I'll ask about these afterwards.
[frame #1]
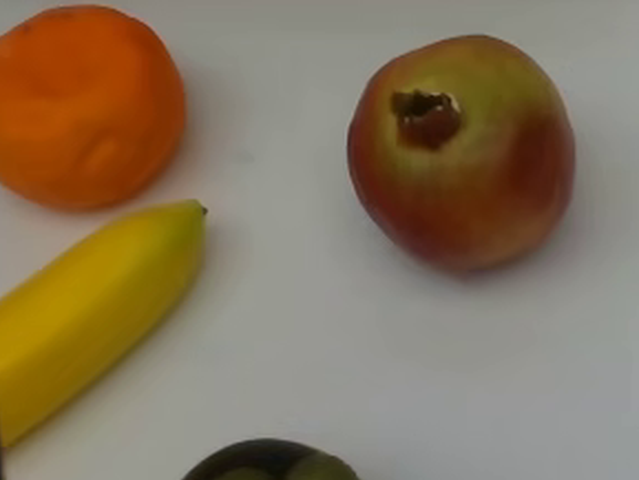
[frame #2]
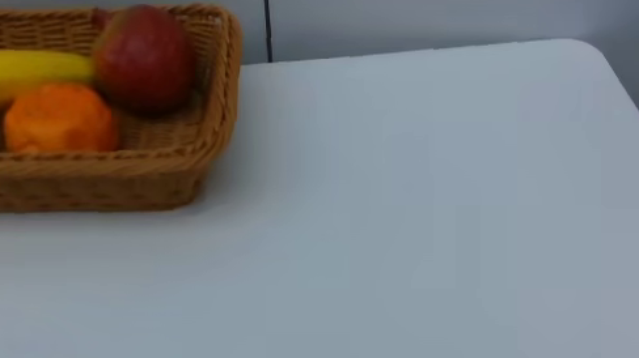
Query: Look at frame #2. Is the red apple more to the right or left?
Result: left
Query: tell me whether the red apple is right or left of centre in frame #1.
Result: right
